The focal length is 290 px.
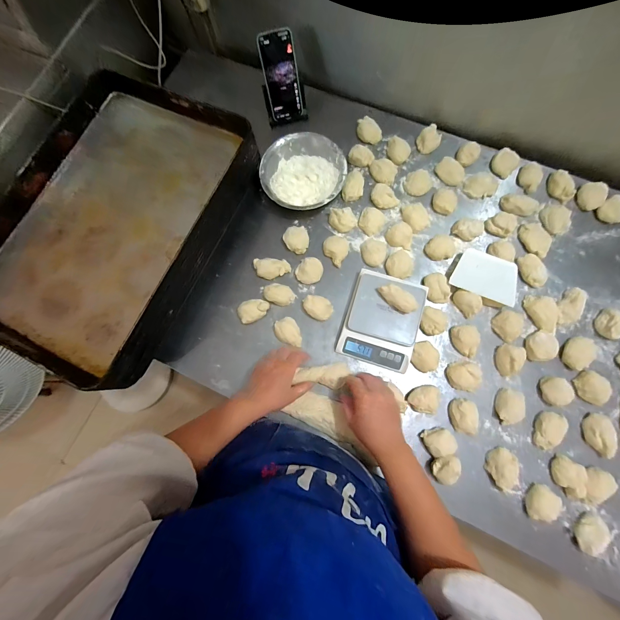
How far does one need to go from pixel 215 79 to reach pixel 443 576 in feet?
3.919

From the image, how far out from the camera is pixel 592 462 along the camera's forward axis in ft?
1.747

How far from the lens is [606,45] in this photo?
50.7 cm

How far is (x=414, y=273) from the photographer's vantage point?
0.635 m

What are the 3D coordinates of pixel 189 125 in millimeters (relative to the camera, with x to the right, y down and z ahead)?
(-267, -410, 633)

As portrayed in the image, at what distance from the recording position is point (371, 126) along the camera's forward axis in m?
0.689

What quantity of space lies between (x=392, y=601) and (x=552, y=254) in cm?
72.2

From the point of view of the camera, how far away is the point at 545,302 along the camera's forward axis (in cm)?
58.6

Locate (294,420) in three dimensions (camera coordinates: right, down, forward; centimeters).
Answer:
(-3.2, 22.9, 58.9)

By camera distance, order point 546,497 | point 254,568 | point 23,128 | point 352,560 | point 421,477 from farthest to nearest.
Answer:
point 23,128, point 546,497, point 421,477, point 352,560, point 254,568

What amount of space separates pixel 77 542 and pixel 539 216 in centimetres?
90.0

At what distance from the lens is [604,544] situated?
48.8 centimetres

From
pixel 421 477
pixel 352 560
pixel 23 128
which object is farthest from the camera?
pixel 23 128

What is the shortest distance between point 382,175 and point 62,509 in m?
0.743

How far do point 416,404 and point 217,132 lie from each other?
0.701m

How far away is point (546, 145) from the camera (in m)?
0.662

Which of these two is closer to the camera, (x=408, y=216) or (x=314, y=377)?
(x=314, y=377)

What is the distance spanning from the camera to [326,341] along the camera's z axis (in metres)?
0.622

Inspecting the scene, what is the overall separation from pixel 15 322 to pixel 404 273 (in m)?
0.818

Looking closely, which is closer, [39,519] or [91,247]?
[39,519]

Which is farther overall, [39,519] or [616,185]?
[616,185]

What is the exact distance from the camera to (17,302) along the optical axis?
0.598 metres

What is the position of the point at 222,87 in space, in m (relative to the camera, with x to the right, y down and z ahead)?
(-0.267, -0.681, 0.874)
